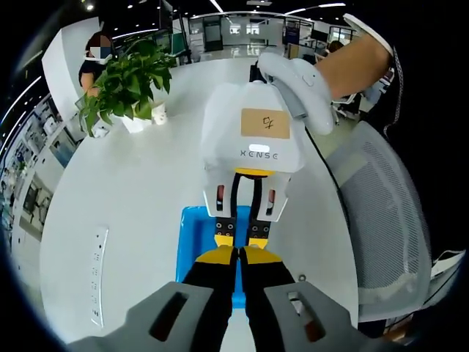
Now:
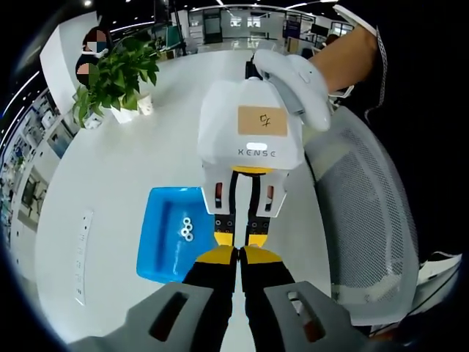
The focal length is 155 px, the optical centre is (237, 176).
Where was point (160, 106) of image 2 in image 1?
[173, 116]
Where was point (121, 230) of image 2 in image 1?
[144, 250]
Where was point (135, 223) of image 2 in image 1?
[162, 242]
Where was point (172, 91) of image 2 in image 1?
[183, 100]
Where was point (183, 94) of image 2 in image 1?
[196, 104]
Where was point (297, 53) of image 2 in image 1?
[300, 58]
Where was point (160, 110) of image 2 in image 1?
[174, 120]
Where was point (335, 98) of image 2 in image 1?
[338, 105]
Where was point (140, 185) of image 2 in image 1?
[162, 201]
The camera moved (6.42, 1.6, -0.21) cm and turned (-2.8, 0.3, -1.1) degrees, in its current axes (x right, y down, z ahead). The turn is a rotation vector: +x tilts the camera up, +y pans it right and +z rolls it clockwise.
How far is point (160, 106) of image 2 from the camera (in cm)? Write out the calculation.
In image 1: (173, 116)
Lens distortion: too large to triangulate
Depth: about 53.2 cm
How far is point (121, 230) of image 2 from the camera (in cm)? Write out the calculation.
In image 1: (144, 250)
Lens distortion: too large to triangulate
Depth: about 26.0 cm
